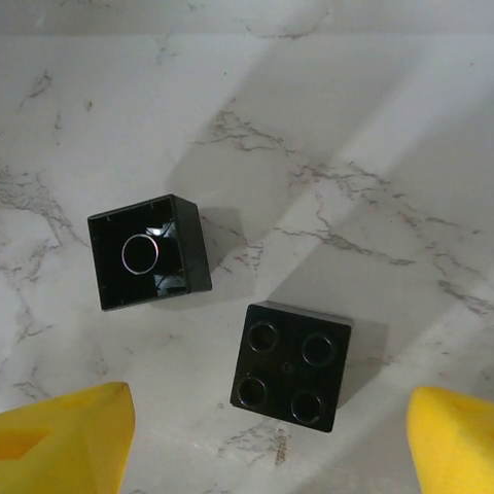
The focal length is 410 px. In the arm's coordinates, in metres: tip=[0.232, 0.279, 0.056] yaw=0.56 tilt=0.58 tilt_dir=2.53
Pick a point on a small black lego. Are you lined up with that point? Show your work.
Small black lego: at (148, 244)
Where the gripper would land: (291, 384)
Offset right in the picture ≈ -0.045 m
Offset up in the picture ≈ 0.041 m
Picture right, in the arm's axes = (cos(yaw), sin(yaw)) = (cos(0.56), sin(0.56)) = (0.847, 0.531)
Picture up, in the arm's axes = (-sin(yaw), cos(yaw)) = (-0.531, 0.847)
Move = offset right × picture right + offset up × picture up = -0.045 × (0.847, 0.531) + 0.041 × (-0.531, 0.847) = (-0.060, 0.011) m
Goal = tip + move = (0.232, 0.279) + (-0.060, 0.011) = (0.172, 0.290) m
Distance to move = √((-0.060)² + 0.011²) = 0.061 m
Lined up (within 0.02 m)? 0.061 ≥ 0.02, so no
